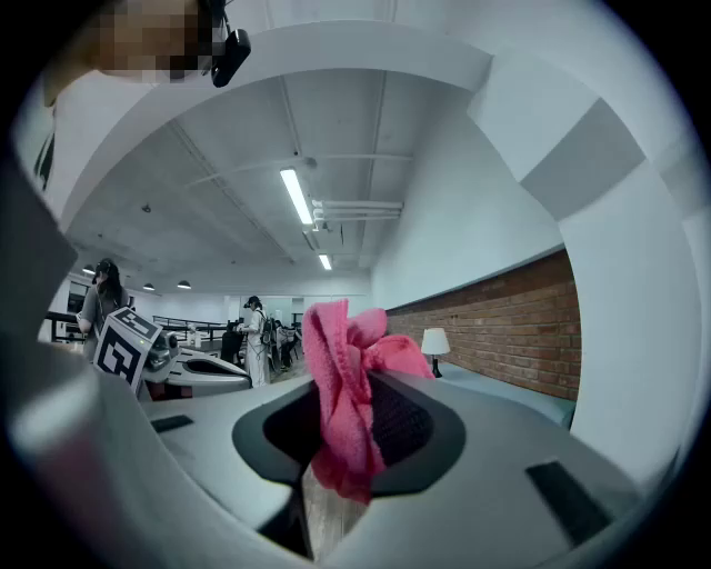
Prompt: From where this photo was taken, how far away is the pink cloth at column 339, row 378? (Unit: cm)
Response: Around 9.3 cm.

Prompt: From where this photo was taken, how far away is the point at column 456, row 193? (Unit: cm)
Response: Around 100.9 cm.

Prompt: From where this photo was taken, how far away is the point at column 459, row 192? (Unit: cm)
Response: Around 97.2 cm.

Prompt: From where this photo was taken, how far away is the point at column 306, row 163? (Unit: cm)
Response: Around 150.3 cm.

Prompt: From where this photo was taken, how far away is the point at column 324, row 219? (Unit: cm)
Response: Around 235.5 cm.

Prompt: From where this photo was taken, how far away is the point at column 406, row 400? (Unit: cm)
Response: Around 6.8 cm.

